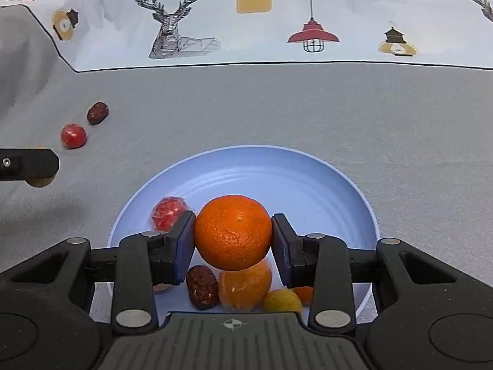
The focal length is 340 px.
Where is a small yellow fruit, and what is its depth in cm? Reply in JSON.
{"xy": [283, 300], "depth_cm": 19.4}
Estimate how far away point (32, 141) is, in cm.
41.0
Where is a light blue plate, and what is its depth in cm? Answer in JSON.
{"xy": [293, 184], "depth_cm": 29.2}
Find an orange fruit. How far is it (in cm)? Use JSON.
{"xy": [233, 228], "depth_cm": 12.2}
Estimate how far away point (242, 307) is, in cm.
19.8
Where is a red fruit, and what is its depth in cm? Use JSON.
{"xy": [72, 132], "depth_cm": 37.8}
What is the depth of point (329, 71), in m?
0.457
